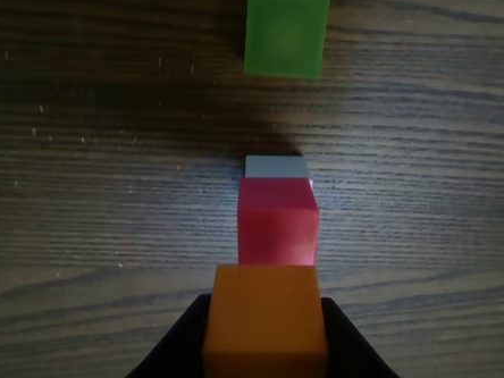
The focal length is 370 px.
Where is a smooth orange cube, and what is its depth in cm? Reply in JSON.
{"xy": [266, 312], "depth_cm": 8.1}
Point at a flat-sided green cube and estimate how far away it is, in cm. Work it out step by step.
Location: (287, 31)
Endpoints: (246, 31), (324, 35)
Size in pixels = sqrt((324 - 246)^2 + (35 - 31)^2) = 78 px
Actual size ≈ 2.5 cm
Distance from the camera = focal length * actual size / size in pixels = 370 * 2.5 / 78 = 11.9 cm
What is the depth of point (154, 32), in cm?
14.0
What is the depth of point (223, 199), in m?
0.168
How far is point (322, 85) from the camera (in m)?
0.150
